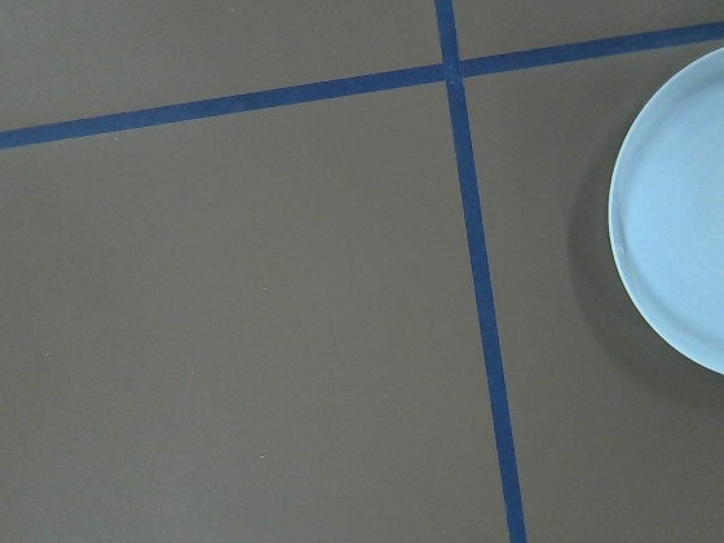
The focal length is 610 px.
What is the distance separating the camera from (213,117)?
14.22 inches

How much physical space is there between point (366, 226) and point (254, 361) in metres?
0.10

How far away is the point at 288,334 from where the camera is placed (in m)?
0.36

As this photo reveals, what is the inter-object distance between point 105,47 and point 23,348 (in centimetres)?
18.8

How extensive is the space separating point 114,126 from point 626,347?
33.0 centimetres

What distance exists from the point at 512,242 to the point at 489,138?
62 millimetres

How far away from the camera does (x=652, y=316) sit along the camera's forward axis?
0.35 m

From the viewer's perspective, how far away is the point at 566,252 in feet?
1.17

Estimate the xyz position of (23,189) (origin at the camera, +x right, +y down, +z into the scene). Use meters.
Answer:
(-0.204, -0.050, 0.365)

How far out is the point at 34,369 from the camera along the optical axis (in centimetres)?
36.6

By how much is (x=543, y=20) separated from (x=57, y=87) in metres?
0.29

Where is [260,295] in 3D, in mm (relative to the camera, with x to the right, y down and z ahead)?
(-61, 14, 362)

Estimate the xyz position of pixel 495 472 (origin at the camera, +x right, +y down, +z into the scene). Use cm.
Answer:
(7.9, 11.9, 36.0)

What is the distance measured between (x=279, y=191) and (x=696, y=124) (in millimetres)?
241

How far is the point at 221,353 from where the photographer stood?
1.192 feet

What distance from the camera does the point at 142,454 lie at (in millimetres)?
365

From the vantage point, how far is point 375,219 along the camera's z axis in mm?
360

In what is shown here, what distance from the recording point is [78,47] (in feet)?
1.19
